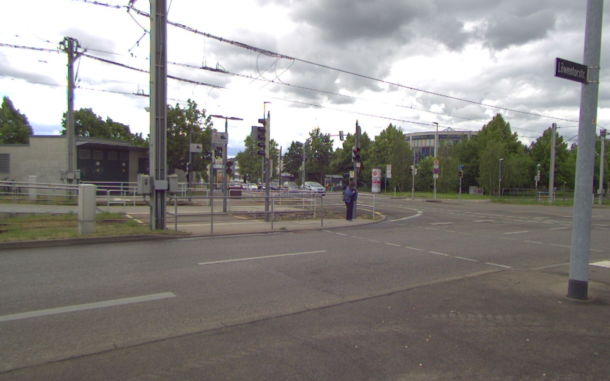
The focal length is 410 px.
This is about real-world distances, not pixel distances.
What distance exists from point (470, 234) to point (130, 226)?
31.8 feet

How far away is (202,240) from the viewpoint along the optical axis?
9.47 meters

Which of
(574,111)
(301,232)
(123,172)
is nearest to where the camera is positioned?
(574,111)

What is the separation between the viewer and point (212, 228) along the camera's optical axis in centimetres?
1161

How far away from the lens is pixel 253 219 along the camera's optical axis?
48.0 feet

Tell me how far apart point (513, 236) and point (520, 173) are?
62.3 m

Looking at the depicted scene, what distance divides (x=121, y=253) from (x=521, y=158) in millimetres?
68590

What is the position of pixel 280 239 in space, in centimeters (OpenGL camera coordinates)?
(-60, -116, -1011)

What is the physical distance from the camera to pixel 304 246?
9.04 m

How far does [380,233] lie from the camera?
38.5ft

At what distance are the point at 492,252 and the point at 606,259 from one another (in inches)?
77.6

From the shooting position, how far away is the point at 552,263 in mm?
7886

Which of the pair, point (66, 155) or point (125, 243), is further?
point (66, 155)

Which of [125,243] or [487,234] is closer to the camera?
[125,243]

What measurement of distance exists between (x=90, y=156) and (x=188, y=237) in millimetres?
21501

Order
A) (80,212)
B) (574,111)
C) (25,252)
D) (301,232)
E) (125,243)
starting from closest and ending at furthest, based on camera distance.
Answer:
(574,111), (25,252), (125,243), (80,212), (301,232)

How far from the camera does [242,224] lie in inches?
507

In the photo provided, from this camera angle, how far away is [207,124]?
3269cm

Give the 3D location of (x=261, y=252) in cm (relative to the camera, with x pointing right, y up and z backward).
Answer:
(-89, -120, -828)

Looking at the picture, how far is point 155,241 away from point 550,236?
10764mm

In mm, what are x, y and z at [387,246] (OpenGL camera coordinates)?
(1891, -1228, -9463)

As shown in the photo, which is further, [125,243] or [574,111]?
[125,243]

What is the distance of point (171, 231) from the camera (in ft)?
34.2
